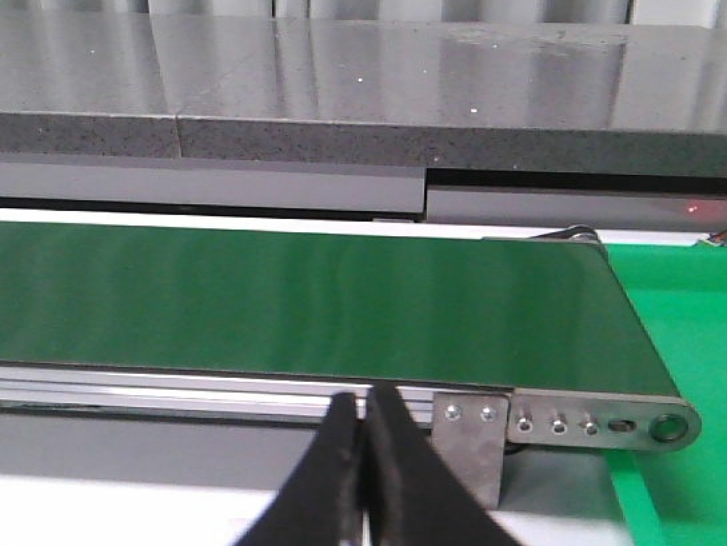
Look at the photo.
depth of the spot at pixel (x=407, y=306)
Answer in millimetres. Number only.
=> 350
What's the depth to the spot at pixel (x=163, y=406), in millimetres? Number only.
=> 311
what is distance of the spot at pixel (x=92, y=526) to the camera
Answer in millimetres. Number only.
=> 311
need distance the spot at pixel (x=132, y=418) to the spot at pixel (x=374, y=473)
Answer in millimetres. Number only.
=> 299
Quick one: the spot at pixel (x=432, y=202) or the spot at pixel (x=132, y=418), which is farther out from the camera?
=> spot at pixel (x=432, y=202)
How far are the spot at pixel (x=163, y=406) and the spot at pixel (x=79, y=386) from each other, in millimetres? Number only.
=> 40
